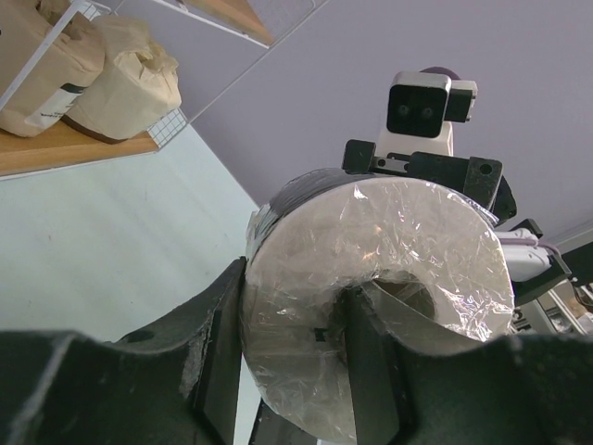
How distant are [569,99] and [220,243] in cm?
69.3

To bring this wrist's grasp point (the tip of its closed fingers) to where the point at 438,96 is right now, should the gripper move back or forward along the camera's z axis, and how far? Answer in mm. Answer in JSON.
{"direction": "forward", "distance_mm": 108}

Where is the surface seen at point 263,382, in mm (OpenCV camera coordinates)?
(-13, 56, 128)

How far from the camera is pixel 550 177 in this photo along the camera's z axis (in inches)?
29.18

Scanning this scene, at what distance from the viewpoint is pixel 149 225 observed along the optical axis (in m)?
0.483

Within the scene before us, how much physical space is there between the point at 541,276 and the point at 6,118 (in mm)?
657

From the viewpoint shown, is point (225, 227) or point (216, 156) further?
point (216, 156)

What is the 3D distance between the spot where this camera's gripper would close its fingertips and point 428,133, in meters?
0.185

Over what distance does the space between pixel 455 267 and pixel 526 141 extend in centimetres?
73.3

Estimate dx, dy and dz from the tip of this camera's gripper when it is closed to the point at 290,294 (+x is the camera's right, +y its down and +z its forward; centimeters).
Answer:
(-0.1, 0.5, -3.0)

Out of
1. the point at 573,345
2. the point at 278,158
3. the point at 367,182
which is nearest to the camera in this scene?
the point at 573,345

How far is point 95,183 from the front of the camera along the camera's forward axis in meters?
0.444

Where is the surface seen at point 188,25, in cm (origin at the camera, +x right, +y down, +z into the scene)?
(-21.7, -39.0, 70.2)

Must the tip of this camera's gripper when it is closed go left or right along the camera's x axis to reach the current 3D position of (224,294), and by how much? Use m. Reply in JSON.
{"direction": "left", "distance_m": 0.020}

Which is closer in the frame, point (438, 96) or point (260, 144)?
point (438, 96)

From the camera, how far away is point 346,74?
706 mm

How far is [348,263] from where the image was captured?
0.120 meters

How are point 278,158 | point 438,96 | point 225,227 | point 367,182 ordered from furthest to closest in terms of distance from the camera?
point 278,158 > point 225,227 > point 438,96 > point 367,182

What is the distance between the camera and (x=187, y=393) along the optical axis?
7.0cm

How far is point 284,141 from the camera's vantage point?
2.560ft

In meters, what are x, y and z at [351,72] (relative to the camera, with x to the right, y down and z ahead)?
(0.101, -0.297, 0.704)

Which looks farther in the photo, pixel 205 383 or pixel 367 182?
pixel 367 182

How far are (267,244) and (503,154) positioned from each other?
2.500 feet

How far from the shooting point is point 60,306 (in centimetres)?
33.5

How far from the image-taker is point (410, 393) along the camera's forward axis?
64mm

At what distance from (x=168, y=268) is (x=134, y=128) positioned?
187mm

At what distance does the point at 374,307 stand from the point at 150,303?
38.5cm
